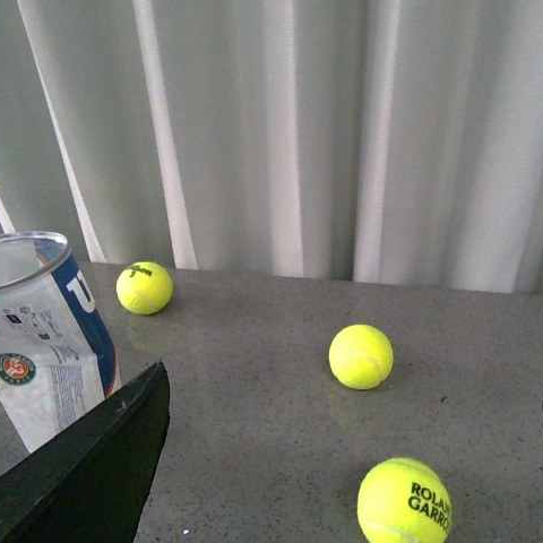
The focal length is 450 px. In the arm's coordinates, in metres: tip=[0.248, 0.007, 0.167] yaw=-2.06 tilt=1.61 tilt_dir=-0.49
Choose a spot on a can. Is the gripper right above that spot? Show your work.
Can: pixel (35, 333)
Going straight down, the gripper lands: below the image
Gap right in the image ≈ -0.180 m
Gap up in the image ≈ 0.148 m
Image right, in the arm's axes = (cos(yaw), sin(yaw)) = (cos(-2.06), sin(-2.06)) = (-0.470, -0.883)
Image up, in the arm's axes = (-sin(yaw), cos(yaw)) = (0.883, -0.470)
Move = gap right × image right + gap up × image up = -0.180 × (-0.470, -0.883) + 0.148 × (0.883, -0.470) = (0.215, 0.089) m
Target = tip + move = (0.248, 0.007) + (0.215, 0.089) = (0.463, 0.096) m
Distance to move = √(0.215² + 0.089²) = 0.233 m
Lined up (within 0.02 m)? 0.233 ≥ 0.02, so no
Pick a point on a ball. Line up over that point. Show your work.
Ball: pixel (403, 500)
Going straight down, the gripper lands: below the image
Gap right in the image ≈ 0.047 m
Gap up in the image ≈ 0.120 m
Image right, in the arm's axes = (cos(yaw), sin(yaw)) = (cos(-2.06), sin(-2.06)) = (-0.470, -0.883)
Image up, in the arm's axes = (-sin(yaw), cos(yaw)) = (0.883, -0.470)
Move = gap right × image right + gap up × image up = 0.047 × (-0.470, -0.883) + 0.120 × (0.883, -0.470) = (0.084, -0.098) m
Target = tip + move = (0.248, 0.007) + (0.084, -0.098) = (0.332, -0.091) m
Distance to move = √(0.084² + (-0.098)²) = 0.129 m
Lined up before moving (within 0.02 m)? 0.129 ≥ 0.02, so no
